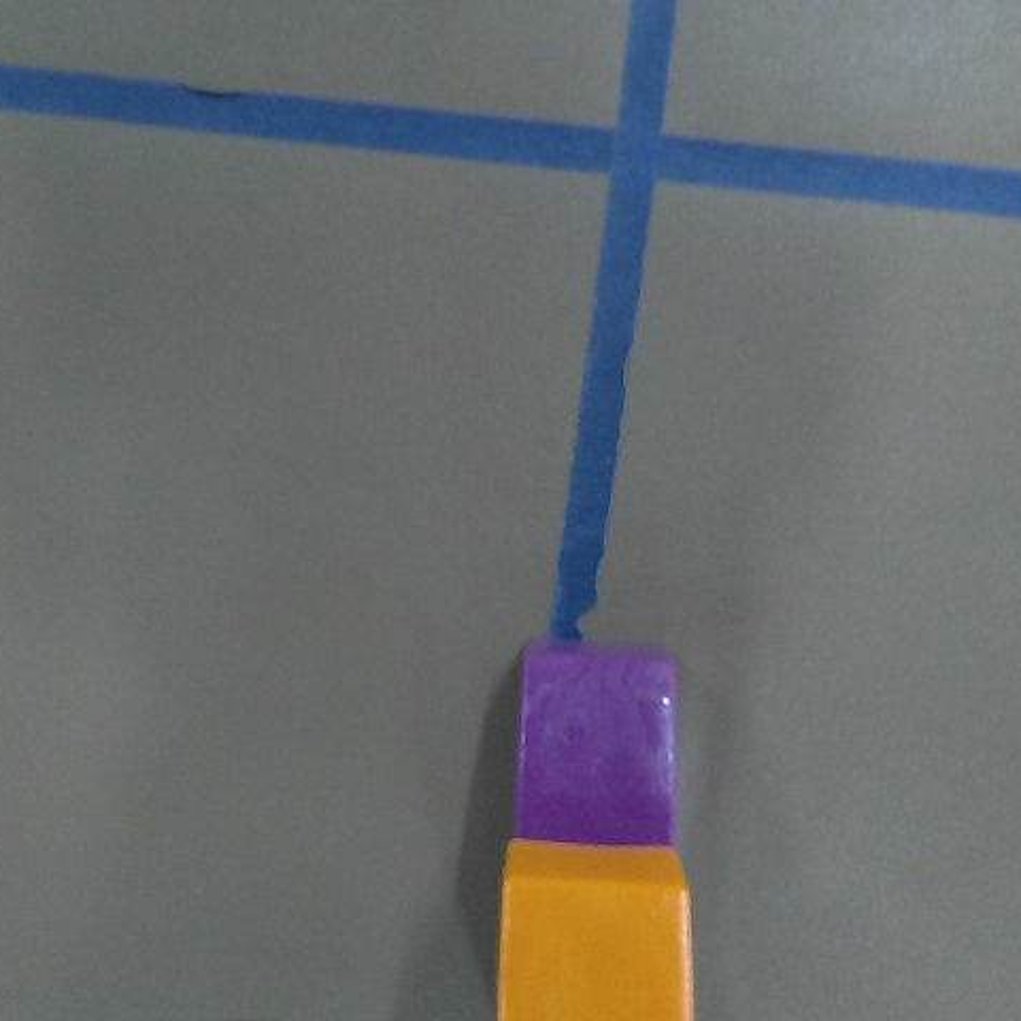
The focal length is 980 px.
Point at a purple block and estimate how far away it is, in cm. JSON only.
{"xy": [596, 728], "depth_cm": 20.3}
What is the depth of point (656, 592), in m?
0.220
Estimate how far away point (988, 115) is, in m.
0.214
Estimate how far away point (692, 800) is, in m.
0.220
